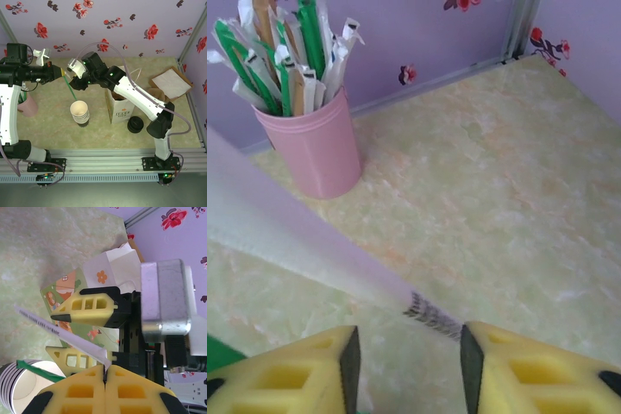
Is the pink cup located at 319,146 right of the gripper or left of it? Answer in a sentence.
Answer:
Horizontally, the pink cup located at 319,146 is offset from the gripper to the left.
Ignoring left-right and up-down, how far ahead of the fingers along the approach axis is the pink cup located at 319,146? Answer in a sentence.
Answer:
Ignoring sideways offset, the pink cup located at 319,146 is ahead of the fingertips along the approach axis by 0.317m.
